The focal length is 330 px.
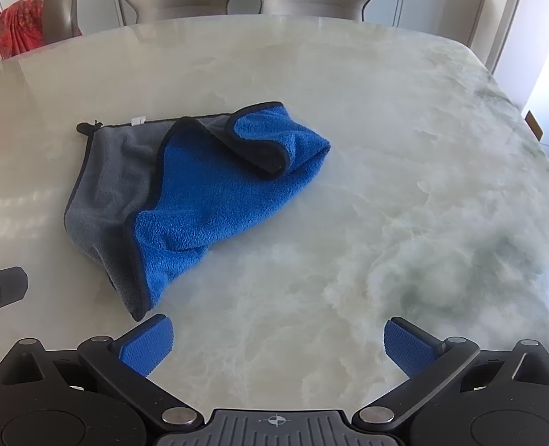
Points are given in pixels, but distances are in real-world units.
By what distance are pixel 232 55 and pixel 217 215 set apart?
1.179 feet

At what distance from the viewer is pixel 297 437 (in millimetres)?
50

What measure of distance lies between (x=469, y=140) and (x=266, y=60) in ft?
1.096

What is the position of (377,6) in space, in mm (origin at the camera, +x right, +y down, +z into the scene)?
(433, -946, 1180)

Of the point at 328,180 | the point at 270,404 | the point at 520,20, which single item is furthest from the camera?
the point at 520,20

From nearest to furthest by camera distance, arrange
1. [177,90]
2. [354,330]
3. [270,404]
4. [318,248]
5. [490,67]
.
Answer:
[270,404], [354,330], [318,248], [177,90], [490,67]

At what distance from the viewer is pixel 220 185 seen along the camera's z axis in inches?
12.29

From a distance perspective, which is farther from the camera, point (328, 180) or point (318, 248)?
point (328, 180)

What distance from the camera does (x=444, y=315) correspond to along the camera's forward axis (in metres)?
0.253

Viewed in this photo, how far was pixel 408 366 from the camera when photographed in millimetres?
107

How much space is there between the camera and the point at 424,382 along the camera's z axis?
0.066 metres

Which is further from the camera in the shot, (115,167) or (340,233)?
(115,167)

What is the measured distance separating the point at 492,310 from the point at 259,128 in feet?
0.952

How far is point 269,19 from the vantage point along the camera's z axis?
0.625 metres

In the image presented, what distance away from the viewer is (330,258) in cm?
28.6

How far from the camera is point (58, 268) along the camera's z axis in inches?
10.93

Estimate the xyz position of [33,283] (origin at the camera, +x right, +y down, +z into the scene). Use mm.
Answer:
(-241, 55, 267)

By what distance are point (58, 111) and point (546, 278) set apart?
2.320 ft

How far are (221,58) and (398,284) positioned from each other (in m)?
0.451

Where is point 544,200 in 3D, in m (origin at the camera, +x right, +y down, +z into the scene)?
(0.356, -0.036, 0.337)

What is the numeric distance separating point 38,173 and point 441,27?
5.216 feet

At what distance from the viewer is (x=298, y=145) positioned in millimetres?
313

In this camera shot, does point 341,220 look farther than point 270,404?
Yes
